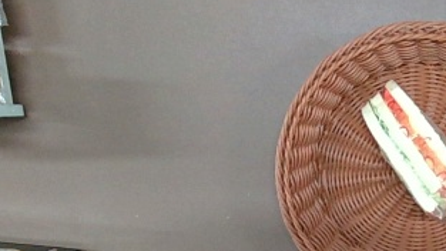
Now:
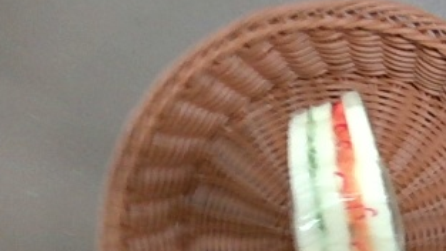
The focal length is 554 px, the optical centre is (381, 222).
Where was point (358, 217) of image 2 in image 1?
[422, 144]
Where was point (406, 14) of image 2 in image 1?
[404, 27]
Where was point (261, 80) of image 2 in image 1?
[335, 96]
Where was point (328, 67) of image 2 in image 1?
[369, 73]
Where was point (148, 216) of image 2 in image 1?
[304, 198]
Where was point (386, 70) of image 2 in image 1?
[403, 61]
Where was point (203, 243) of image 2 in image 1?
[335, 205]
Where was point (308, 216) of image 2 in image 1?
[395, 155]
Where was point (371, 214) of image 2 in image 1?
[428, 140]
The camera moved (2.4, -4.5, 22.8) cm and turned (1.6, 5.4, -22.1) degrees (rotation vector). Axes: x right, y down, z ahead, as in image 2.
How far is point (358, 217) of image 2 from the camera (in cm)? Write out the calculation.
Match in image 1: (422, 144)
Lens distortion: small
With the camera's turn undone = (422, 144) rotated by (-1.6, -5.4, 22.1) degrees = (394, 171)
Disparity in y = 171 - 217 = -46 px
Pixels from centre = 171 - 222 = -51 px
Depth = (focal length * move down - pixels from centre * move ahead) / disparity = (554 * (-4.5) - (-51) * 22.8) / (-46) = (-2493 - (-1162.8)) / (-46) = -1330.2 / (-46) = 28.9 cm
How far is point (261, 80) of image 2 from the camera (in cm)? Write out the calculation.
Match in image 1: (335, 96)
Lens distortion: small
With the camera's turn undone = (335, 96) rotated by (-1.6, -5.4, 22.1) degrees = (332, 93)
Disparity in x = 332 - 261 = 71 px
Pixels from centre = 332 - 381 = -49 px
Depth = (focal length * move right - pixels from centre * move ahead) / disparity = (554 * 2.4 - (-49) * 22.8) / 71 = (1329.6 - (-1117.2)) / 71 = 2446.8 / 71 = 34.5 cm
